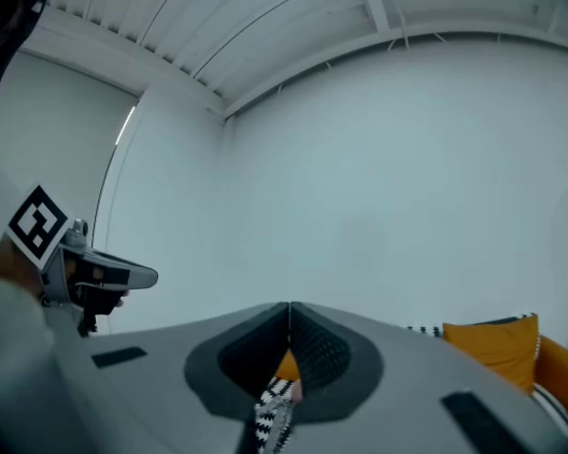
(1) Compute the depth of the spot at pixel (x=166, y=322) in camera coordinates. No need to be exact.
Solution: 115 centimetres.
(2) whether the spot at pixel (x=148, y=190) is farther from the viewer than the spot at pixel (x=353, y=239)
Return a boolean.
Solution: True
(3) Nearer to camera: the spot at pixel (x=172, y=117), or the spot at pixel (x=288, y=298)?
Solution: I'd say the spot at pixel (x=288, y=298).
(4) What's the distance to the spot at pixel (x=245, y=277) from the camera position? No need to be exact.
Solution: 130 centimetres.
